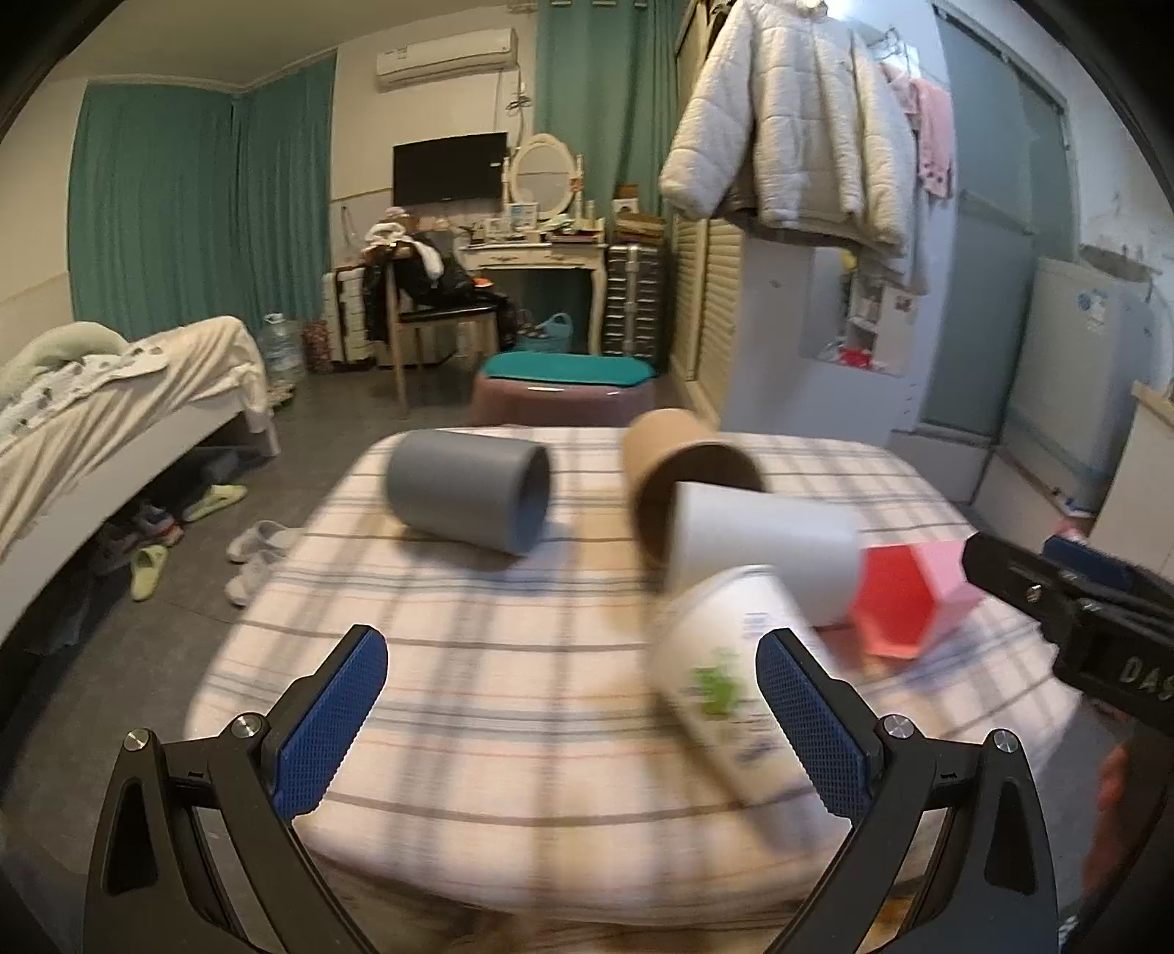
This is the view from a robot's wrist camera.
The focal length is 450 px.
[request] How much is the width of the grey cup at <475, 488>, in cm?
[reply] Approx. 6.7 cm
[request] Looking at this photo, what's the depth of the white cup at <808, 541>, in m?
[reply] Approx. 0.202 m
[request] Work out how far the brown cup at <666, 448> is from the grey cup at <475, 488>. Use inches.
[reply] Approx. 4.4 in
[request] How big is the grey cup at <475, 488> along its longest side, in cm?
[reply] Approx. 11.1 cm
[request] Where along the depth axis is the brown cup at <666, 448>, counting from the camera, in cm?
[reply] Approx. 24.7 cm
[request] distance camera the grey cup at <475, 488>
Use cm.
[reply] Approx. 25.7 cm
